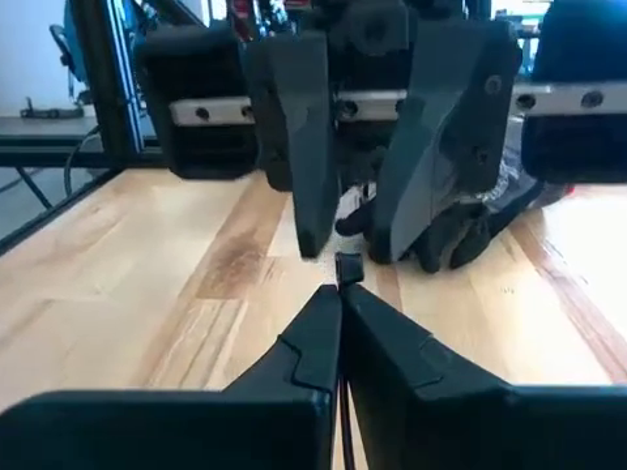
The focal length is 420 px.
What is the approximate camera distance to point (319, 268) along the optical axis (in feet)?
0.953

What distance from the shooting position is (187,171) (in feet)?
0.625

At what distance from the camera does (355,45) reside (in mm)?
152

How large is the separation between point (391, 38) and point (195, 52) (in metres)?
0.077

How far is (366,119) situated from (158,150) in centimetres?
38.9

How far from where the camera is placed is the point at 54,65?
3511mm

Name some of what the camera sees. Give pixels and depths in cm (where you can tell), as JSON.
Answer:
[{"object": "strip", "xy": [341, 391]}, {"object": "ziptie", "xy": [350, 266], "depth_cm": 10.8}]

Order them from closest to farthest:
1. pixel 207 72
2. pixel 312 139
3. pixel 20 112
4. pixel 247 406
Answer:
pixel 247 406, pixel 312 139, pixel 207 72, pixel 20 112

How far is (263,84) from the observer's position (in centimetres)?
15.4

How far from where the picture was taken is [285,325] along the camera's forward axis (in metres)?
0.240

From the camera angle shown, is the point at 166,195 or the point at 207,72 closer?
the point at 207,72

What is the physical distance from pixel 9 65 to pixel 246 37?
4425 mm

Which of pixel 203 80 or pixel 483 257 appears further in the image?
pixel 483 257

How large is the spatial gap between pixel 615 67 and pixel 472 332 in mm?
144

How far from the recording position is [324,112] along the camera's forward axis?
0.423 feet

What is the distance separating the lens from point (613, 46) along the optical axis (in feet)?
0.432

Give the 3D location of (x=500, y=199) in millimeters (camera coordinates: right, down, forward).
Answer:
(133, -26, 300)

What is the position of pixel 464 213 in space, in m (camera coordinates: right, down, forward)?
(0.100, -0.014, 0.280)
